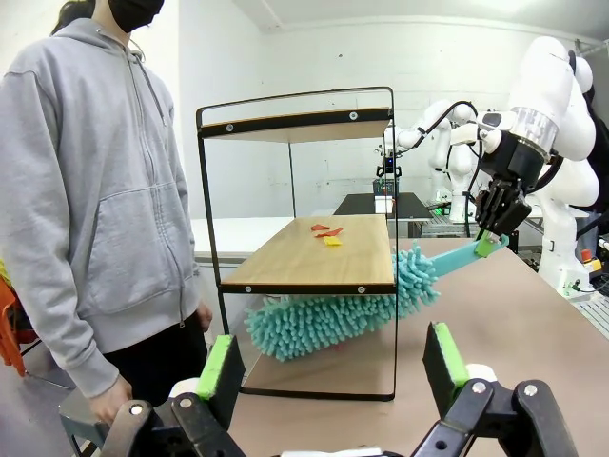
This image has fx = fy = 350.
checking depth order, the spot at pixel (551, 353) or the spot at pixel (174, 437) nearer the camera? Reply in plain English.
Comparing the spot at pixel (551, 353) with the spot at pixel (174, 437), the nearer to the camera is the spot at pixel (174, 437).
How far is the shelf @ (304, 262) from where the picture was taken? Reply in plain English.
Seen from the camera, the shelf @ (304, 262) lies at a depth of 434 mm.
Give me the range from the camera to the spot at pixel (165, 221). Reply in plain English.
The spot at pixel (165, 221) sits 584 mm from the camera.
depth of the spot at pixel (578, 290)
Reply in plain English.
In camera coordinates, the spot at pixel (578, 290) has a depth of 793 mm.
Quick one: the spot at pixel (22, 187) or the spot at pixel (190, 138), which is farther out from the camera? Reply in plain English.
Checking the spot at pixel (190, 138) against the spot at pixel (22, 187), the farther from the camera turns out to be the spot at pixel (190, 138).
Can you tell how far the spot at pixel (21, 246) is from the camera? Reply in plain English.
The photo places the spot at pixel (21, 246) at a depth of 327 mm.
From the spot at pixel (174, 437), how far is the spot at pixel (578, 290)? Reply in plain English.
The spot at pixel (578, 290) lies at a distance from the spot at pixel (174, 437) of about 1116 mm.
